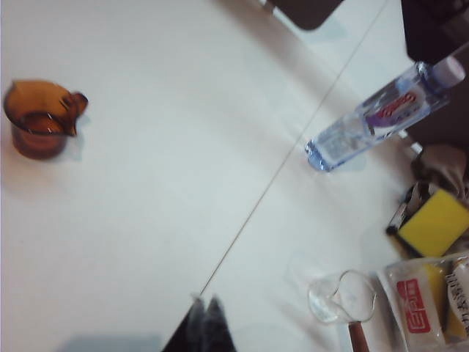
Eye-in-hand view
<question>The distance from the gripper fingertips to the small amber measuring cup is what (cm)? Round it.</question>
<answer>31</answer>
